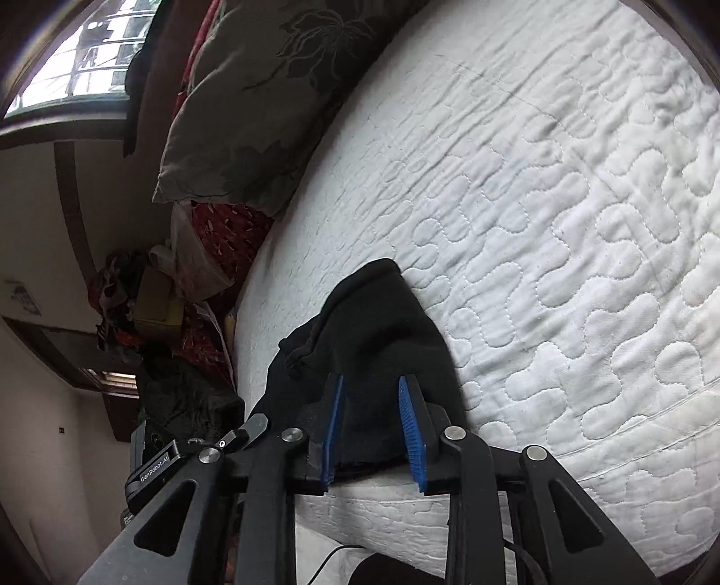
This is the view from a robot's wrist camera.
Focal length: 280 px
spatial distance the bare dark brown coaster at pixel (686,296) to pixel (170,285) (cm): Can't see any bare dark brown coaster
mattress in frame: True
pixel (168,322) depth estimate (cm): 85.6
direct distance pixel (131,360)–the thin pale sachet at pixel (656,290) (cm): No thin pale sachet visible
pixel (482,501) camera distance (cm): 5.0
